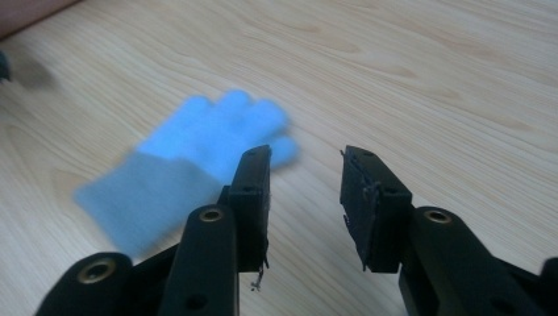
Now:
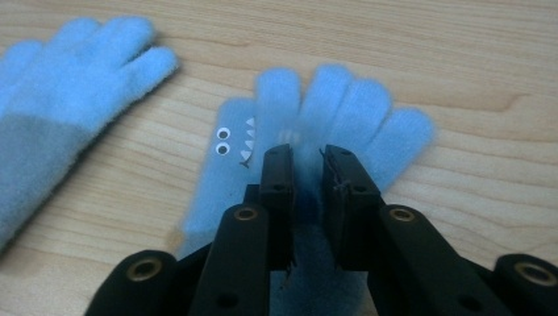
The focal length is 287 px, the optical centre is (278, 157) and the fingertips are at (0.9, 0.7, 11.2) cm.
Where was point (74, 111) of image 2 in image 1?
[221, 169]
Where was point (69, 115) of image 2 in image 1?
[217, 171]
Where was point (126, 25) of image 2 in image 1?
[270, 107]
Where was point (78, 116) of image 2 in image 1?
[223, 174]
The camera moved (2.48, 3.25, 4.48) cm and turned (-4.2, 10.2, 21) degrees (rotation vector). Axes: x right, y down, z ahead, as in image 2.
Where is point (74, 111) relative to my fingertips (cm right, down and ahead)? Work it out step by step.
Match in image 1: (221, 169)
Lens distortion: small
With the camera's turn undone = (221, 169) rotated by (4.2, -10.2, -21) degrees = (172, 179)
Disparity in x = 172 − 74 = 98 px
Pixels from centre = 172 − 278 = -106 px
Depth = (focal length × move right − pixels from centre × move ahead) / disparity = (287 × 2.48 − (-106) × 4.48) / 98 = (711.76 − (-474.88)) / 98 = 1186.64 / 98 = 12.1 cm
Right of the camera = (x − centre x) × depth / focal length = (74 − 278) × 12.1 / 287 = -8.6 cm
Down from the camera = (y − centre y) × depth / focal length = (111 − 157) × 12.1 / 287 = -1.9 cm
Offset = (right, down, depth) − fingertips = (-8.6, -1.9, 12.1) − (0.9, 0.7, 11.2) = (-9.5, -2.6, 0.9) cm
Between the fingers? no
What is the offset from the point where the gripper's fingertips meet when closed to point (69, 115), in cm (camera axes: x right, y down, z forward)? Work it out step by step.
Match in image 1: (217, 171)
Lens distortion: small
With the camera's turn undone = (217, 171) rotated by (4.2, -10.2, -21) degrees = (168, 182)
Disparity in x = 168 − 69 = 99 px
Pixels from centre = 168 − 278 = -110 px
Depth = (focal length × move right − pixels from centre × move ahead) / disparity = (287 × 2.48 − (-110) × 4.48) / 99 = (711.76 − (-492.8)) / 99 = 1204.56 / 99 = 12.2 cm
Right of the camera = (x − centre x) × depth / focal length = (69 − 278) × 12.2 / 287 = -8.9 cm
Down from the camera = (y − centre y) × depth / focal length = (115 − 157) × 12.2 / 287 = -1.8 cm
Offset = (right, down, depth) − fingertips = (-8.9, -1.8, 12.2) − (0.9, 0.7, 11.2) = (-9.8, -2.5, 1.0) cm
Between the fingers? no
